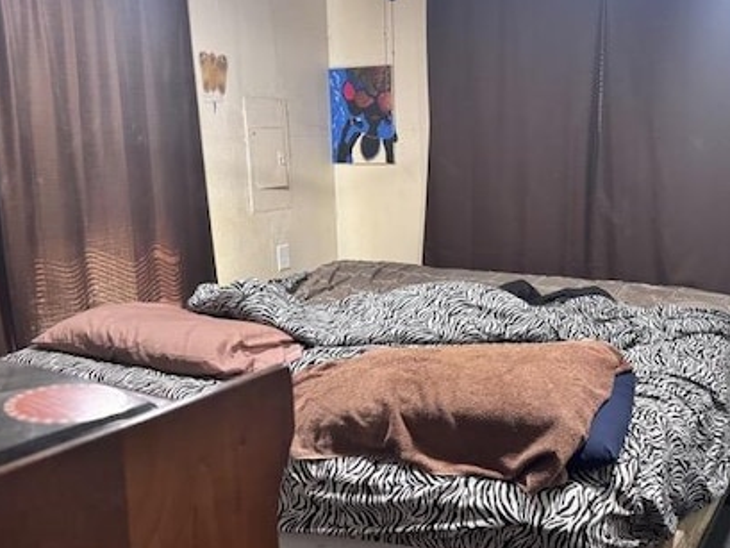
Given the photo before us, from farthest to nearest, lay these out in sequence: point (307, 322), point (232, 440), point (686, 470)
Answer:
1. point (307, 322)
2. point (686, 470)
3. point (232, 440)

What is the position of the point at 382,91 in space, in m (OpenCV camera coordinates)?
(0.09, -0.92, 3.90)

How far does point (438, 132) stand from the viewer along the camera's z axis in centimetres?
368

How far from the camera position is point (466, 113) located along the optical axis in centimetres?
357

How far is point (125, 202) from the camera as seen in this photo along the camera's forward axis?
308 cm

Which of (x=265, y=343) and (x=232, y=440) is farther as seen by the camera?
(x=265, y=343)

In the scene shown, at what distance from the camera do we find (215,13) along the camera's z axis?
11.2 ft

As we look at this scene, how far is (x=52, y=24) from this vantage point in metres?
2.82

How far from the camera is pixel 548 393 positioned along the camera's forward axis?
1.53m

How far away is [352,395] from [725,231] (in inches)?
80.0

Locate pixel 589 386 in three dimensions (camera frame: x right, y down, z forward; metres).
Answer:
(0.48, 0.24, 1.61)

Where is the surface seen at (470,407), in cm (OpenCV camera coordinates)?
(21, 27, 154)

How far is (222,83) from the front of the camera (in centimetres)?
347

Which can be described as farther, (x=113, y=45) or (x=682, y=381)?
(x=113, y=45)

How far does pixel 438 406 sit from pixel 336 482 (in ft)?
0.88

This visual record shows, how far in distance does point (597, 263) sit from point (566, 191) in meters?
0.34

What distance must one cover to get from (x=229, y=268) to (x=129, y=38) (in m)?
1.07

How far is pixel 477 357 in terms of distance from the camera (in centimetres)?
175

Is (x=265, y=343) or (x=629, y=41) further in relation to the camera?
(x=629, y=41)

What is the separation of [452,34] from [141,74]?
1385 mm

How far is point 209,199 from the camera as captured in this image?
3.46m

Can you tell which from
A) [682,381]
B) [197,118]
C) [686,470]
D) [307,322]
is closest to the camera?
[686,470]

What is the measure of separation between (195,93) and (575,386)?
2298 millimetres
